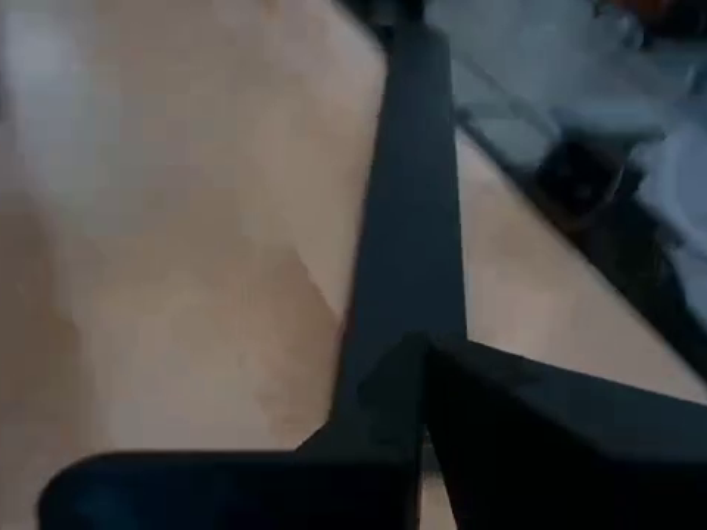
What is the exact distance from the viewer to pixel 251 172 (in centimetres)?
24.1

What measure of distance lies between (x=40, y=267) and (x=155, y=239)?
0.130ft

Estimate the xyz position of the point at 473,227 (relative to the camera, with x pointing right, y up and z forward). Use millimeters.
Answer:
(65, 20, 254)

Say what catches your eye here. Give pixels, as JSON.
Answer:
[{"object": "flat black strip", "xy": [408, 221]}]

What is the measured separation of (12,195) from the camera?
0.625 feet

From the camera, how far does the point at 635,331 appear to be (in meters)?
0.234

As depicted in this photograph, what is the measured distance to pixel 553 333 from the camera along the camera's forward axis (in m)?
0.214

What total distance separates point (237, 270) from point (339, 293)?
1.68 inches

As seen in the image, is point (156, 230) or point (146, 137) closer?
point (156, 230)

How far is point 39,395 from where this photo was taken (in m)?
0.145

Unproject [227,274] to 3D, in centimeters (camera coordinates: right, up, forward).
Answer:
(-5.0, -0.4, 19.4)

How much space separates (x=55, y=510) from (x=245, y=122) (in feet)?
0.836

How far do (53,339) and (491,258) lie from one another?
0.614ft

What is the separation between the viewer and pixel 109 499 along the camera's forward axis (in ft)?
0.119

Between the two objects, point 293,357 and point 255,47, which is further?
point 255,47

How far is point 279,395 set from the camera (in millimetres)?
166

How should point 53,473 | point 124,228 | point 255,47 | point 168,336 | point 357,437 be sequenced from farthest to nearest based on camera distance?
point 255,47, point 124,228, point 168,336, point 53,473, point 357,437

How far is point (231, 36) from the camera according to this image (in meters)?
0.334
